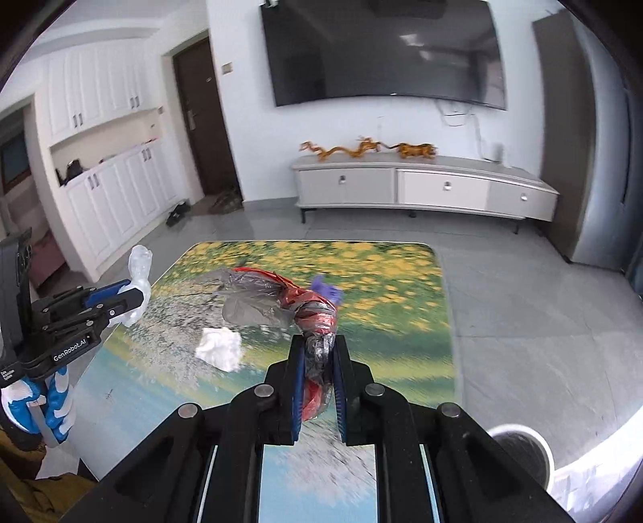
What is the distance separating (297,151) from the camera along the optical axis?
5.209 feet

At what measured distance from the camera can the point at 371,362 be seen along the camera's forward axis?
0.904 feet

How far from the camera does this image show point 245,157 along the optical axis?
171.8 cm

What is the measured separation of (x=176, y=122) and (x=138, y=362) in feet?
9.490

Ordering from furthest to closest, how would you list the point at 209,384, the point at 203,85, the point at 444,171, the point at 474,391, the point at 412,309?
the point at 203,85 > the point at 444,171 > the point at 474,391 > the point at 412,309 > the point at 209,384

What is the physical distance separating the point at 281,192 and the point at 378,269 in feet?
5.330

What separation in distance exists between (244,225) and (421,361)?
1741mm

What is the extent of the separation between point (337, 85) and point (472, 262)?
4.295ft

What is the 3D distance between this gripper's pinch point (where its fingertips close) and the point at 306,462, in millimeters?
153

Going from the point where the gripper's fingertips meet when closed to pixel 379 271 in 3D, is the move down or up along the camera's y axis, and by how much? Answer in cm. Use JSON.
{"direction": "up", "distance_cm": 5.1}

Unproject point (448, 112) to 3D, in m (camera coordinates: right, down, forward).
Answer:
(0.844, -1.078, 1.156)

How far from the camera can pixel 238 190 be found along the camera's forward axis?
212.9cm

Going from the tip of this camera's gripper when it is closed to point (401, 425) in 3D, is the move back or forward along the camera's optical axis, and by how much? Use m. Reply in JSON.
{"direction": "back", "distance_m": 0.070}

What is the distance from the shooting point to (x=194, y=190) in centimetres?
256.4

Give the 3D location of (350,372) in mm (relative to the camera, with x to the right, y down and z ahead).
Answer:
(12, 34, 87)

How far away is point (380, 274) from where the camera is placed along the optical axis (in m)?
0.403

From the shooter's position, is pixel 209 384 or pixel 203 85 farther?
pixel 203 85

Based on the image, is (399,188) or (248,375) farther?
(399,188)

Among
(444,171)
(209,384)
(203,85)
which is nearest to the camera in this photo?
(209,384)

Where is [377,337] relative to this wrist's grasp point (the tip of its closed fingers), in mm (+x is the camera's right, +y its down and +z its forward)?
(75, 36, 174)

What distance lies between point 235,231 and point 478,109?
6.380 feet

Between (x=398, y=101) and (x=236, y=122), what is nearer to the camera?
(x=398, y=101)

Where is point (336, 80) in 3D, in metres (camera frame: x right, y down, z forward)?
(0.120, -1.235, 1.161)

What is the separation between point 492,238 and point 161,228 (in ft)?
9.377

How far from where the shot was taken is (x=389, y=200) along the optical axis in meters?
1.398

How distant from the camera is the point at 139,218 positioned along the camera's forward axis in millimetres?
1976

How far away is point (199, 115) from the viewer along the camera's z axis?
80.72 inches
